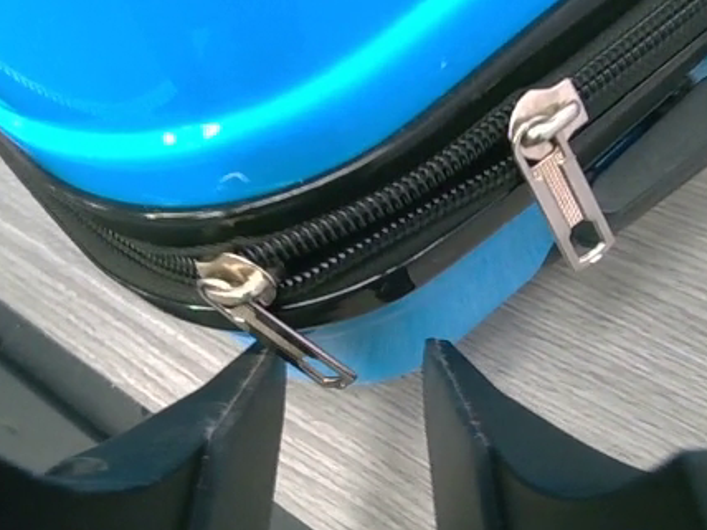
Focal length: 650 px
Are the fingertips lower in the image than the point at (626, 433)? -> No
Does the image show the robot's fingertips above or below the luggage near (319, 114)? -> Below
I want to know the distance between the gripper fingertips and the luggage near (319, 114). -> Around 65 mm
